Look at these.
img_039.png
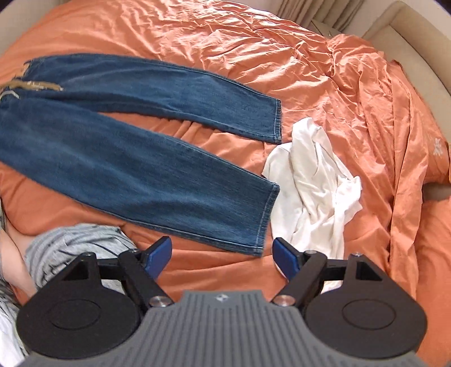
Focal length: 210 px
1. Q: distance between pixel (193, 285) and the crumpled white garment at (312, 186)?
324mm
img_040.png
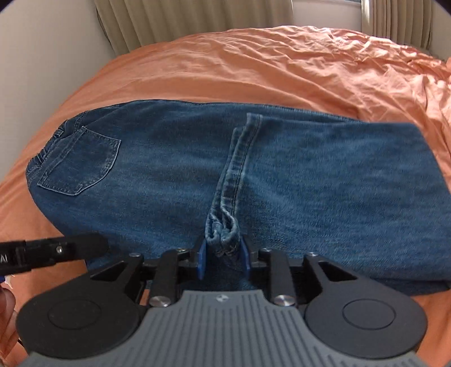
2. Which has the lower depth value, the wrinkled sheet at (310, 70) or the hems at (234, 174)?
the hems
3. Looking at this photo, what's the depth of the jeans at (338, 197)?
166mm
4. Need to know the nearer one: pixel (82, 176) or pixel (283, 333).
pixel (283, 333)
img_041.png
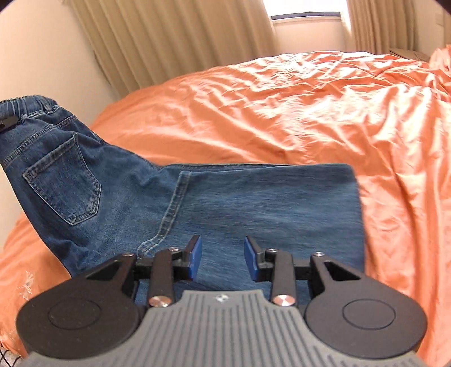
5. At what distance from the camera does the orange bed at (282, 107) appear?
431mm
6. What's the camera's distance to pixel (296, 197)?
257mm
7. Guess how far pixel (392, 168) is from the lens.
238mm
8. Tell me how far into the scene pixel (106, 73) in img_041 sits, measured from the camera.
1391mm
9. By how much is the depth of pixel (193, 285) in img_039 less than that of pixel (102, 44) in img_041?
870mm
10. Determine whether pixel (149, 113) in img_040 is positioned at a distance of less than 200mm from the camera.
no
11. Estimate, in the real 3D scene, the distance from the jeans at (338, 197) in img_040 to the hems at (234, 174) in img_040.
98mm
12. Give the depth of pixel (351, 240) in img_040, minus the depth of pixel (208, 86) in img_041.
-530mm
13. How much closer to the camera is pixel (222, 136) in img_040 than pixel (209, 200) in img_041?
50mm
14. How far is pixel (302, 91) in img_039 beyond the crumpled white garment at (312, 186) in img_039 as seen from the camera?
164mm
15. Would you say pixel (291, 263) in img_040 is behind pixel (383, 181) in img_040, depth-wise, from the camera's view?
no
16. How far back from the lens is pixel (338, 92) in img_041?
425mm
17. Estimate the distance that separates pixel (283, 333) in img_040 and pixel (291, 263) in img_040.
45mm
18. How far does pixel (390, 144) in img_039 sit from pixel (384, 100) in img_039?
198mm
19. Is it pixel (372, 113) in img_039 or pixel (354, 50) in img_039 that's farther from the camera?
pixel (354, 50) in img_039
